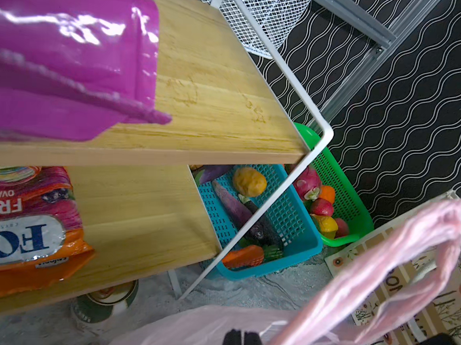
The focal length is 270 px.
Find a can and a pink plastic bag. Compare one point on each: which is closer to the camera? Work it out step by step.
Can: pixel (100, 304), depth ≈ 27.8 cm
Pink plastic bag: pixel (13, 56), depth ≈ 6.1 cm
Depths: 6.1 < 27.8
Closer to the camera: pink plastic bag
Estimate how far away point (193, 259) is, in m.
0.307
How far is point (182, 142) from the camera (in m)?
0.147
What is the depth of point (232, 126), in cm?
18.1
